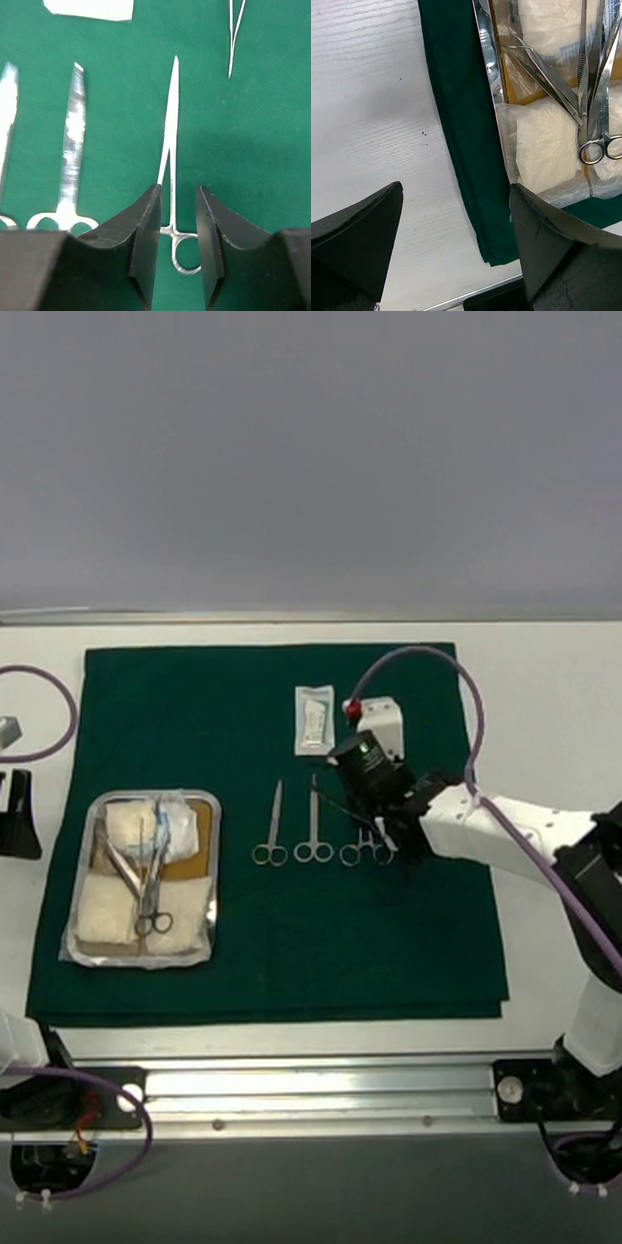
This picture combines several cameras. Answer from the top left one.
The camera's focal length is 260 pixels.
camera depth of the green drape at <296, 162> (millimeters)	197
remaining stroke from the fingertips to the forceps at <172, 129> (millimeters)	57
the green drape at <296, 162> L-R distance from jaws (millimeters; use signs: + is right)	95
